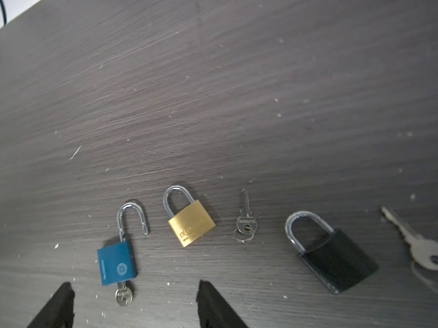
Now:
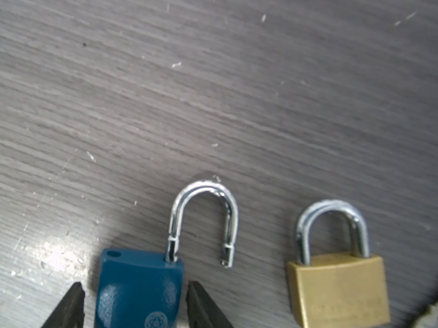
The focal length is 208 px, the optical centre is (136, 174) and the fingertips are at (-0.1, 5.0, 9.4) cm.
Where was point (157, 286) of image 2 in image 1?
[117, 252]
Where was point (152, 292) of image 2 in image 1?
[117, 255]
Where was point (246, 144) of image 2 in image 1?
[138, 183]
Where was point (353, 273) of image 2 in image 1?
[189, 212]
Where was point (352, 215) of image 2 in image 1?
[179, 188]
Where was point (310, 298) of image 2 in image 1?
[178, 231]
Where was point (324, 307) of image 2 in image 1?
[184, 232]
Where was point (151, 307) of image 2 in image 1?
[118, 262]
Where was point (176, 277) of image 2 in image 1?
[125, 245]
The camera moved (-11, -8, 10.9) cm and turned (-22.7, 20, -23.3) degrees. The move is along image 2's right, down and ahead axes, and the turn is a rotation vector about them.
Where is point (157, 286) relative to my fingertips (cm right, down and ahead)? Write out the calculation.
In image 1: (117, 252)
Lens distortion: small
Corrected for the turn = (117, 252) rotated by (22.7, -20, 23.3) degrees = (27, 141)
Disparity in y = 141 - 286 = -145 px
Pixels from centre = 141 - 174 = -33 px
Depth = (focal length * move down - pixels from centre * move ahead) / disparity = (208 * (-8) - (-33) * 10.9) / (-145) = (-1664 - (-359.7)) / (-145) = -1304.3 / (-145) = 9.0 cm
Right of the camera: about 0.9 cm
Down from the camera: about 4.5 cm
From the fingertips = (right, down, depth) - fingertips = (0.9, 4.5, 9.0) - (-0.1, 5.0, 9.4) = (1.0, -0.5, -0.4) cm
Would the fingertips close on that exact spot? yes
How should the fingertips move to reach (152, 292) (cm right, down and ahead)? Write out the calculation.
In image 1: (117, 255)
Lens distortion: small
Corrected for the turn = (117, 255) rotated by (22.7, -20, 23.3) degrees = (27, 144)
Disparity in y = 144 - 292 = -148 px
Pixels from centre = 144 - 174 = -30 px
Depth = (focal length * move down - pixels from centre * move ahead) / disparity = (208 * (-8) - (-30) * 10.9) / (-148) = (-1664 - (-327)) / (-148) = -1337 / (-148) = 9.0 cm
Right of the camera: about 0.7 cm
Down from the camera: about 4.8 cm
From the fingertips = (right, down, depth) - fingertips = (0.7, 4.8, 9.0) - (-0.1, 5.0, 9.4) = (0.8, -0.2, -0.4) cm
Would the fingertips close on that exact spot? yes
